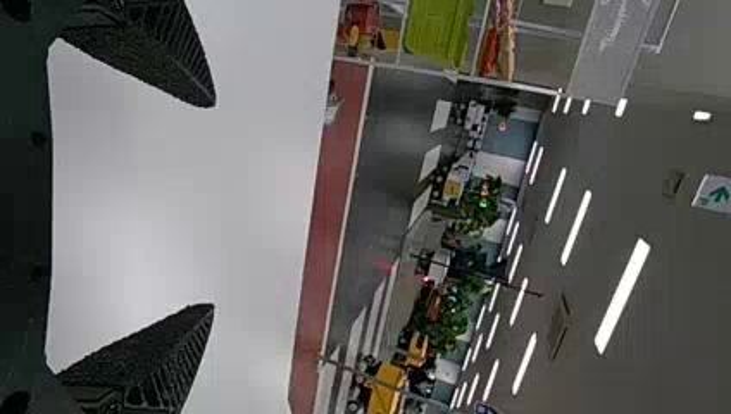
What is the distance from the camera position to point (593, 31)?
4.392 ft

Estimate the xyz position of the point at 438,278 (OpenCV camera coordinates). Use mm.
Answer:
(1652, 1656, 8456)

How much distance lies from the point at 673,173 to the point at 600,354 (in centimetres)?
196.3

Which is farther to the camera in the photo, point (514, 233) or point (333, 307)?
point (514, 233)

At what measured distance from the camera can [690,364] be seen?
8.374 ft

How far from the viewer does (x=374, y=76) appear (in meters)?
3.256

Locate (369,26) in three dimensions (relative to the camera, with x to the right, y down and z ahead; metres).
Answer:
(0.016, -0.716, 1.491)

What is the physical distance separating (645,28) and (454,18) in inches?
26.49

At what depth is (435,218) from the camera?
8.649 meters

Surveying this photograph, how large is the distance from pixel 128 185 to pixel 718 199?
10.771ft

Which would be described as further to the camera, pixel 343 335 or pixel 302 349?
pixel 343 335

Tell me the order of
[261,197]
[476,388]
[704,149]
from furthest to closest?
[476,388] → [704,149] → [261,197]

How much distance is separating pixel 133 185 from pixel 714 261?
3.512 metres

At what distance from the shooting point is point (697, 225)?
287.7cm

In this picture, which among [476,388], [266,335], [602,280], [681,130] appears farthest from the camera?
[476,388]

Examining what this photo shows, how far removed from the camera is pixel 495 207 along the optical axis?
28.826ft

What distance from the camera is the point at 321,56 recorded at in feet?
1.635

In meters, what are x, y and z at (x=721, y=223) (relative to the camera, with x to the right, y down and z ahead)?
(2.508, 0.127, 2.608)

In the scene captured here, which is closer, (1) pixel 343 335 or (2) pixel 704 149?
(2) pixel 704 149

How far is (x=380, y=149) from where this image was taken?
12.778ft

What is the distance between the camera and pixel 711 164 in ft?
9.511

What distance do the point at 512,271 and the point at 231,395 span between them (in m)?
8.965

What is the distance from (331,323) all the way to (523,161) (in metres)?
6.804
